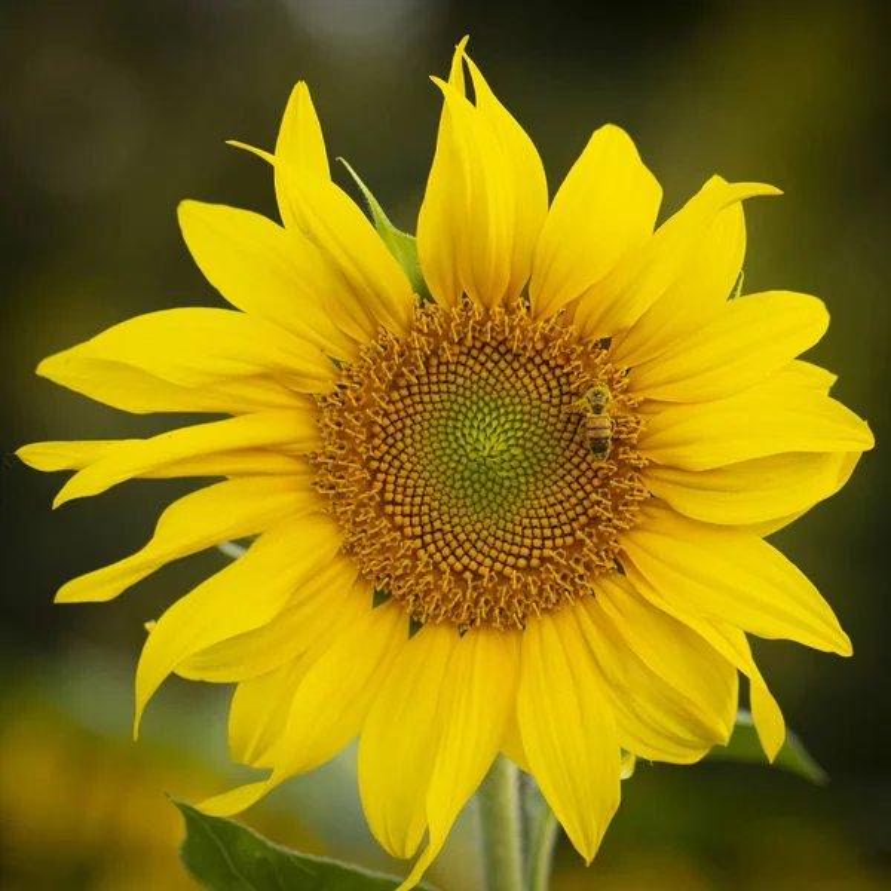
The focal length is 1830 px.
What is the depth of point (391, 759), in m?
0.302
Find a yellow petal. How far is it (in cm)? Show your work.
Position in the image: (201, 351)
Opposite edges: (43, 360), (331, 363)
Apparent span = √((331 - 43)² + (363 - 360)²) = 288 px
True span ≈ 4.7 cm
Distance = focal length × true span / apparent span = 1830 × 4.7 / 288 = 29.9 cm
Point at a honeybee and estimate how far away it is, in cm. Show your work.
Position in the image: (596, 419)
Opposite edges: (594, 382), (600, 461)
Apparent span = √((600 - 594)² + (461 - 382)²) = 79 px
True span ≈ 1.3 cm
Distance = focal length × true span / apparent span = 1830 × 1.3 / 79 = 30.1 cm
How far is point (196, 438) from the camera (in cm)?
29.9
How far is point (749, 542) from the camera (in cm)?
30.1
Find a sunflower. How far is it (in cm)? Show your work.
Position in the image: (471, 471)
Opposite edges: (20, 453), (839, 483)
Apparent span = √((839 - 20)² + (483 - 453)²) = 820 px
True span ≈ 13.6 cm
Distance = focal length × true span / apparent span = 1830 × 13.6 / 820 = 30.4 cm
